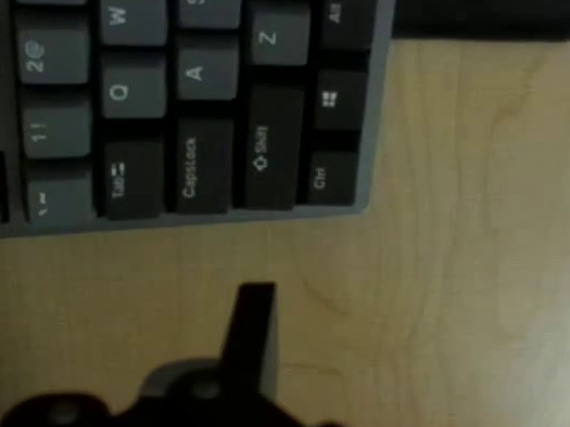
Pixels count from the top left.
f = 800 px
Which is farther from the spot the photo was taken from, the desk located at (484, 262) or pixel (163, 155)?

the desk located at (484, 262)

How far into the scene is pixel (432, 87), counting from the camera?

25.9 cm

Which sits further from the lens, pixel (527, 11) or pixel (298, 376)?

pixel (298, 376)

How much further from the camera does pixel (251, 227) appear to be than pixel (154, 183)?

4.9 cm

Is the bench located at (494, 186) more distant from the camera than 70 cm? Yes or no?

no

Compute the depth of pixel (416, 325) in camera coordinates.

29.6 cm

Distance of the desk located at (484, 262) relative to the bench located at (494, 186)?

3.0 cm

Estimate, in the real 3D scene, the distance from pixel (163, 155) to pixel (416, 325).

12.7 cm

